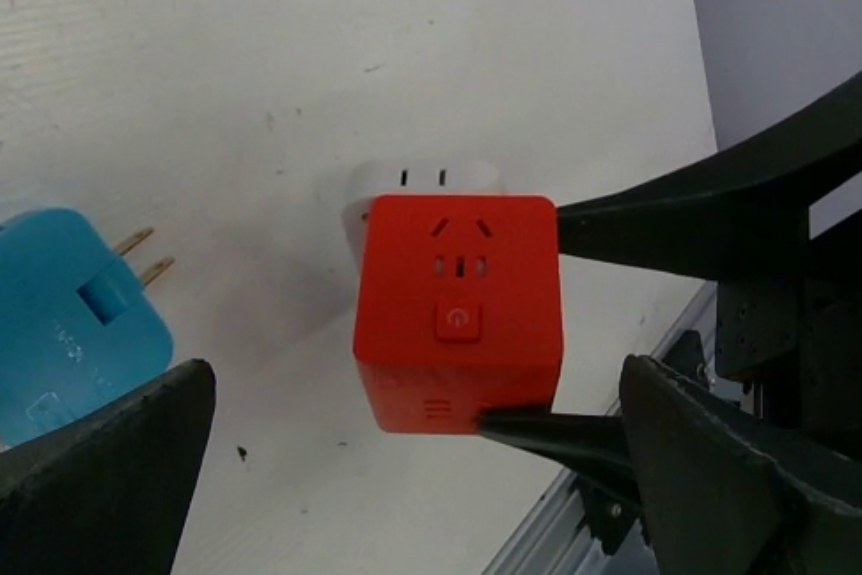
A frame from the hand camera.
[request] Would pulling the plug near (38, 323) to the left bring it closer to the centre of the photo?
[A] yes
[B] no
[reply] [B] no
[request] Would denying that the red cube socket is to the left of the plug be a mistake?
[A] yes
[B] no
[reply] [B] no
